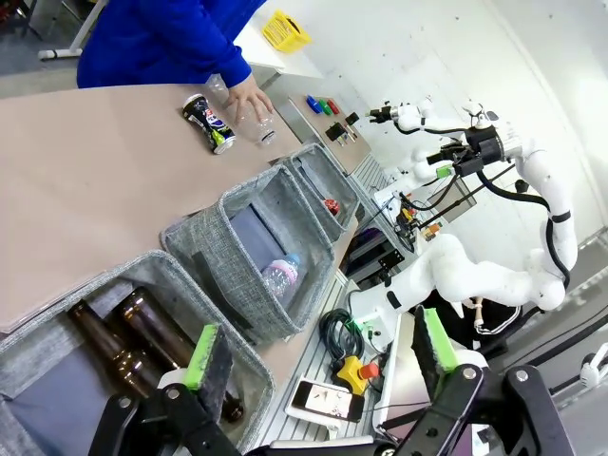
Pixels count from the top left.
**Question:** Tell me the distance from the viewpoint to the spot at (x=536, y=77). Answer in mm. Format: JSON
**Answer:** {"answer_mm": 2367}

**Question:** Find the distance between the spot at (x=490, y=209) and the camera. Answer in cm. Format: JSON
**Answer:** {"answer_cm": 295.3}

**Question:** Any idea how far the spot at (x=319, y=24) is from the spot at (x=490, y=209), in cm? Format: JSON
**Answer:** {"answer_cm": 235.5}

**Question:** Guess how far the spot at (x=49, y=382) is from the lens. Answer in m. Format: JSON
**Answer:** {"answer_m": 0.246}

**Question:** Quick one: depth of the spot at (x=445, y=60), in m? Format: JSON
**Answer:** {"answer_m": 2.581}

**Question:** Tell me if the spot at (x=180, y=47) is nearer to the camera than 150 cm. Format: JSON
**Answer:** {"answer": true}

